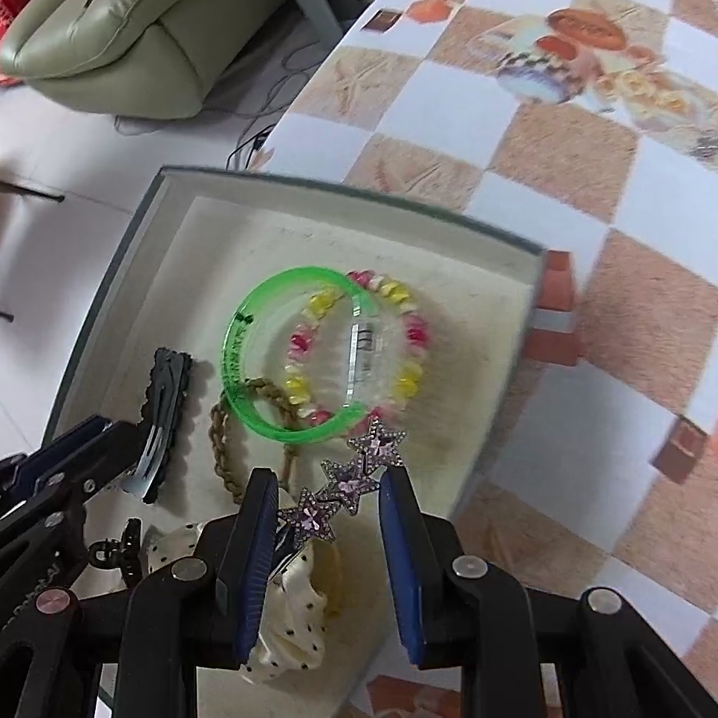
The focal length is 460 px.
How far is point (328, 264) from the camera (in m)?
0.219
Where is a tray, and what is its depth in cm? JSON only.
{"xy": [208, 235], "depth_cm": 25.2}
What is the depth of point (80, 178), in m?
1.283
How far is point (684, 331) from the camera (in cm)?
15.3
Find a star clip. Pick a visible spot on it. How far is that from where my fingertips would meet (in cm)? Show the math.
Where the fingertips would meet: at (329, 494), depth ≈ 12.9 cm
Star clip: at (352, 479), depth ≈ 13.1 cm
Ahead = object depth − fingertip depth = 13.1 − 12.9 = 0.2 cm
Right of the fingertips ≈ 0.7 cm
Down from the fingertips ≈ -0.4 cm
Straight-line distance = √(ahead² + right² + down²) = √(0.2² + 0.7² + (-0.4)²) = 0.8 cm
